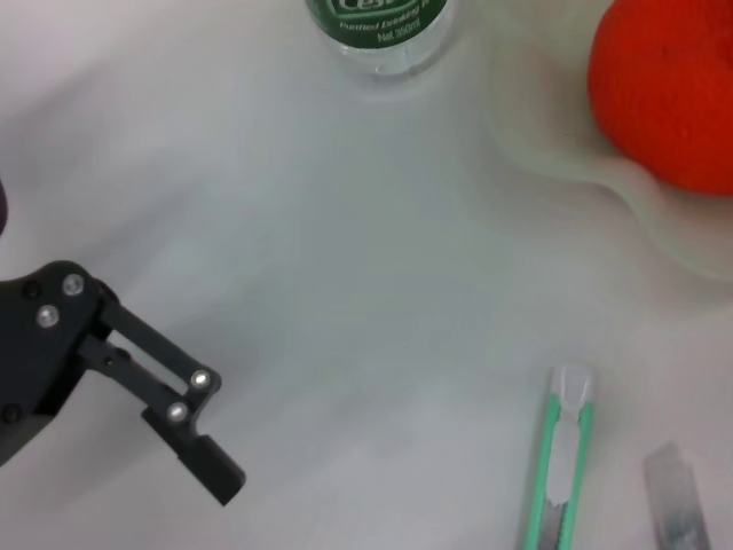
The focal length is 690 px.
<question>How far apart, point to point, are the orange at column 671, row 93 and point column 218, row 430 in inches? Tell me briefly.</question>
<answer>8.1 inches or so.</answer>
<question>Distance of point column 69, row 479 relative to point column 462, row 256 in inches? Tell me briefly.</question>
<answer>7.2 inches</answer>
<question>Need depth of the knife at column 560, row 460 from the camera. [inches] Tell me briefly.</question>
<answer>Close to 9.7 inches.</answer>
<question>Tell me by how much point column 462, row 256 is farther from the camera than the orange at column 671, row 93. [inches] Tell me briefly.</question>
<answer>Point column 462, row 256 is 2.1 inches farther back.</answer>
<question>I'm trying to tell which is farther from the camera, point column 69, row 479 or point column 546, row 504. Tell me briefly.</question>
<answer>The more distant is point column 69, row 479.</answer>
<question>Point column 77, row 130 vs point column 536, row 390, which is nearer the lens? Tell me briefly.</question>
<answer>The nearer one is point column 536, row 390.</answer>
